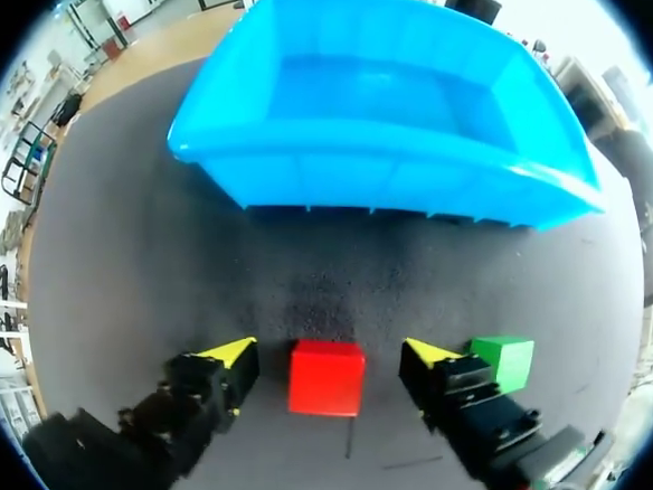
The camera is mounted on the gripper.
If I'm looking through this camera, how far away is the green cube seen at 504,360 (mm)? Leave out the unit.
82
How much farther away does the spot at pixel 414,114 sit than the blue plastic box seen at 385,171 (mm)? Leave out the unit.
60
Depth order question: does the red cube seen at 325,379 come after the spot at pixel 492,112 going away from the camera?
No.
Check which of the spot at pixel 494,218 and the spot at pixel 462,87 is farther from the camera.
spot at pixel 462,87
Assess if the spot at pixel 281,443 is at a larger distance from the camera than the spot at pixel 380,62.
No.
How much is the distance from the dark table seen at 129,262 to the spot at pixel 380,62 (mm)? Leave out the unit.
249
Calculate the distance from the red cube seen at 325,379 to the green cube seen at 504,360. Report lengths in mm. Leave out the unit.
90
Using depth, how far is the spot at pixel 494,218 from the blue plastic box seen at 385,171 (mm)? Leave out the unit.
91
